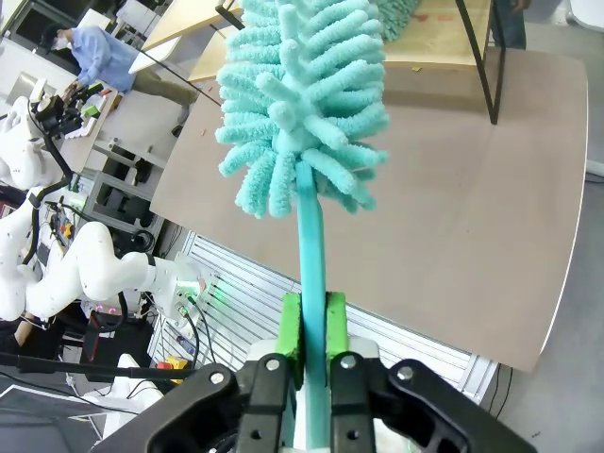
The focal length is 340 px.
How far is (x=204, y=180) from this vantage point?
0.97 m

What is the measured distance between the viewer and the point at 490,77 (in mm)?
551

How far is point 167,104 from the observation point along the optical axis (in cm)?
337.9

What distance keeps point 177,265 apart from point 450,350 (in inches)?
32.25

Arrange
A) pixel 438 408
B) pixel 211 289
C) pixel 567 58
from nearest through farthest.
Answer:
pixel 438 408
pixel 567 58
pixel 211 289

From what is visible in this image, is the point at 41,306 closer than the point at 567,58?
No

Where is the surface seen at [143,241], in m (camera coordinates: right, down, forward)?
(-1.196, 0.057, 2.391)

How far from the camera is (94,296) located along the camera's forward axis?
2.515 feet

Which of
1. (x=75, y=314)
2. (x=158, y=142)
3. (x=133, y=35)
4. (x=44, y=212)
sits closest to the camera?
(x=75, y=314)

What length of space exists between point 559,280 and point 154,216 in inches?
102.99

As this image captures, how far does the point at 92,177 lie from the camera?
203.8 cm

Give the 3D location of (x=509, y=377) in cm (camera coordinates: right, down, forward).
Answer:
(84.3, 58.6, 113.1)

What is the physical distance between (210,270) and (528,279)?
89.0 cm

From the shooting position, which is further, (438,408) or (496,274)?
(496,274)

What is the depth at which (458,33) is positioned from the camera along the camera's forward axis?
0.44 meters

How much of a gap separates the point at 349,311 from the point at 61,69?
20.997 ft

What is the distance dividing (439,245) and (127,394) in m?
1.05

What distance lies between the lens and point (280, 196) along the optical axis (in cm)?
12.8

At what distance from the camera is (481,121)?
0.55m

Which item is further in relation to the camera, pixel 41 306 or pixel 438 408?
pixel 41 306

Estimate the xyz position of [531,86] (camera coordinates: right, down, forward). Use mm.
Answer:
(433, -278, 501)

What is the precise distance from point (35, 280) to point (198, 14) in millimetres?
874

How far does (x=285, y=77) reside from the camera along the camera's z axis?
0.12 meters
